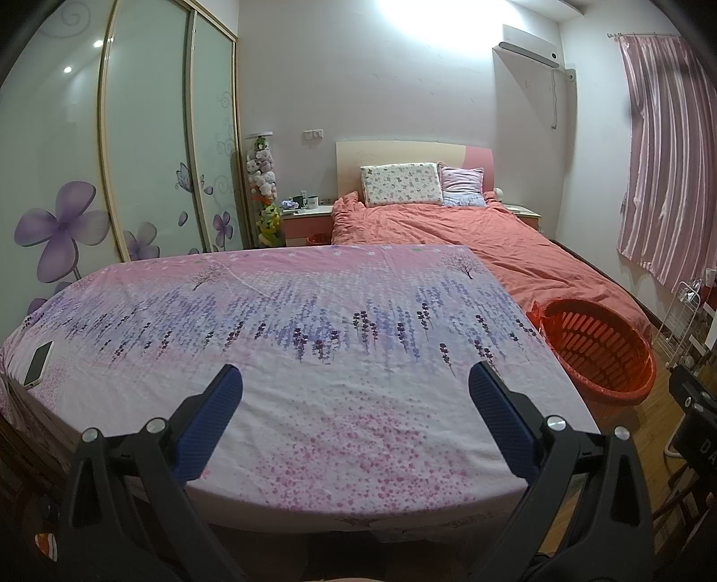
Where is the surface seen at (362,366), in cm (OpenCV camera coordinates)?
(0.6, 9.2, 33.4)

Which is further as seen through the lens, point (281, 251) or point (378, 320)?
point (281, 251)

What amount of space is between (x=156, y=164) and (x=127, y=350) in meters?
1.245

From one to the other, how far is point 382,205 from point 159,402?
2.083 metres

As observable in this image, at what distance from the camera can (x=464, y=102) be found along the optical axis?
200.3cm

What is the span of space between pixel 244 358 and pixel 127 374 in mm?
202

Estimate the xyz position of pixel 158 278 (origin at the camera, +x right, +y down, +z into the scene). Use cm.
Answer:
(-50.6, -3.6, 56.9)

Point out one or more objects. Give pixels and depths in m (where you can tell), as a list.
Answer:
- bed [470, 242]
- phone [37, 363]
- bench [313, 322]: 0.407 m

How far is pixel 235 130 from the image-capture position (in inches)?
77.20

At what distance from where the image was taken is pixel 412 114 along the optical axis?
2072 millimetres

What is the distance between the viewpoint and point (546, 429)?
0.062 meters

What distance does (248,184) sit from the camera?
2.196m

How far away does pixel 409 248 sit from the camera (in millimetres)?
664

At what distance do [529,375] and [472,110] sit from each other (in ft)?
8.796

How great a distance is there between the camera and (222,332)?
1.262ft

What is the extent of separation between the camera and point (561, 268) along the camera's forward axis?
1.146 metres

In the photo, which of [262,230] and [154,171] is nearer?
[154,171]

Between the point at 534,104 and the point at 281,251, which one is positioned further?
the point at 534,104
